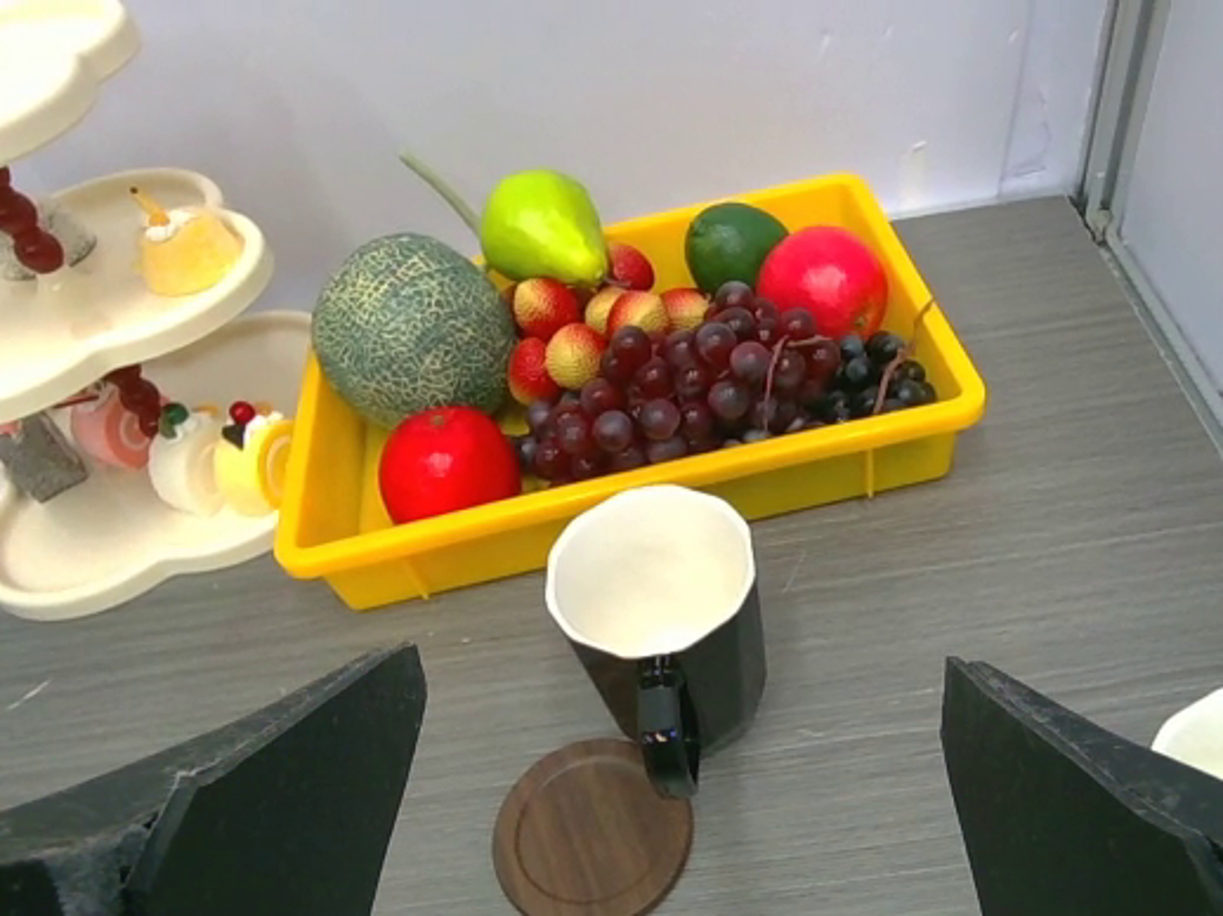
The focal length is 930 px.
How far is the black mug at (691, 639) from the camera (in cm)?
40.1
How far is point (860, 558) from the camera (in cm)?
48.8
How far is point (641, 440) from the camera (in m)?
0.466
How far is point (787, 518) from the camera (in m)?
0.513
